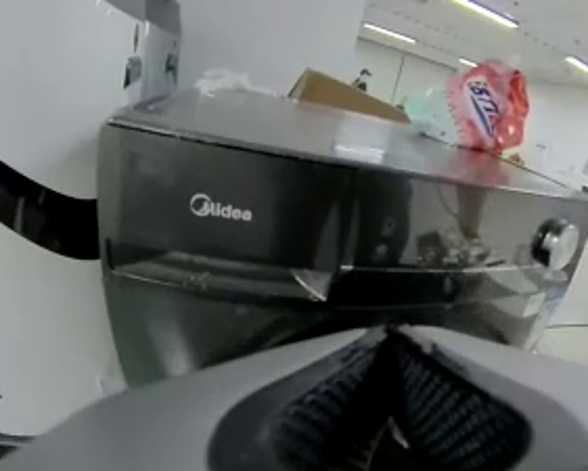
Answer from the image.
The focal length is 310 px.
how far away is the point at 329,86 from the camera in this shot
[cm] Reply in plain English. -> From where the picture was taken, the point at 329,86 is about 104.4cm away.
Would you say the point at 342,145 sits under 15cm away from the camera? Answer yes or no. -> No
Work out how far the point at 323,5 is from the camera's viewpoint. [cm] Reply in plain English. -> Looking through the camera, the point at 323,5 is about 131.1cm away.
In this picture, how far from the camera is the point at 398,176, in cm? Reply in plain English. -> The point at 398,176 is at a depth of 24.0cm.
